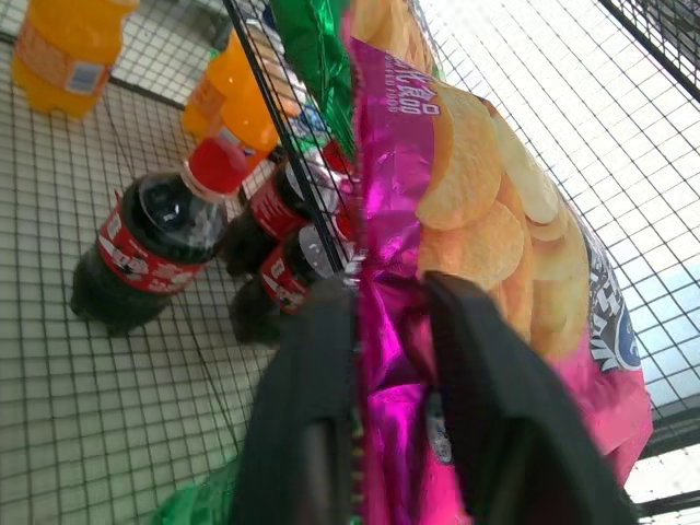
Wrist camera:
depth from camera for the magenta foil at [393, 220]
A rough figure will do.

4 inches

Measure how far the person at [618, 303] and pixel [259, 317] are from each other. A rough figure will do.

No person in view, so I can't say.

